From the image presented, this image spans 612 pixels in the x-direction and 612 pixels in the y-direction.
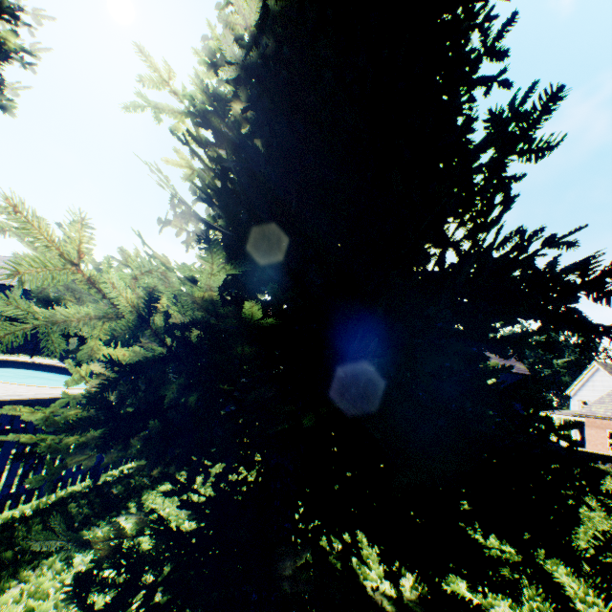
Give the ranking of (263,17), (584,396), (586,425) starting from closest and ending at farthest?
1. (263,17)
2. (586,425)
3. (584,396)

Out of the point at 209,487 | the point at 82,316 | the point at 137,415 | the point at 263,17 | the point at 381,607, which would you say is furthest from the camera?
the point at 209,487

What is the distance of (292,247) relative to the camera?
9.21 ft

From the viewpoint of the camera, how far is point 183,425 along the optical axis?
1764mm

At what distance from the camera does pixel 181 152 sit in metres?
3.49

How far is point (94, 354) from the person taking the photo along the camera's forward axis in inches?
60.6

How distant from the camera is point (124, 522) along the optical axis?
13.9 feet

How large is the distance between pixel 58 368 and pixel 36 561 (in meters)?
29.0

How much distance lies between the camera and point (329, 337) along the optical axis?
8.59 ft

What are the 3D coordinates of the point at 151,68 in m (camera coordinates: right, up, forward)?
(-1.70, 2.61, 3.37)

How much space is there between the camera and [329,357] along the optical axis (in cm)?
226

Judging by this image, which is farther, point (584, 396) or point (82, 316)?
point (584, 396)

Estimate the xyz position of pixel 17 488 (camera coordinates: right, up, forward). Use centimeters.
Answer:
(-366, -231, 388)

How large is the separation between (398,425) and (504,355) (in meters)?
0.90

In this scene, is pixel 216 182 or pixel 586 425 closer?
pixel 216 182

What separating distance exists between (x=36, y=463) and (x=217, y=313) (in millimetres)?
1688

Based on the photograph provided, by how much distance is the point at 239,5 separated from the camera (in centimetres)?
262

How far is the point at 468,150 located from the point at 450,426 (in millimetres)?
1833

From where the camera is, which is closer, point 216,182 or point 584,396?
point 216,182

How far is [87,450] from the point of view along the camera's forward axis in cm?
221

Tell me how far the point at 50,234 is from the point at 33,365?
1266 inches

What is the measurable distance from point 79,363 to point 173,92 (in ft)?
10.5

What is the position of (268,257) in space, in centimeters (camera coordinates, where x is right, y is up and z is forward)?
(-39, 50, 319)
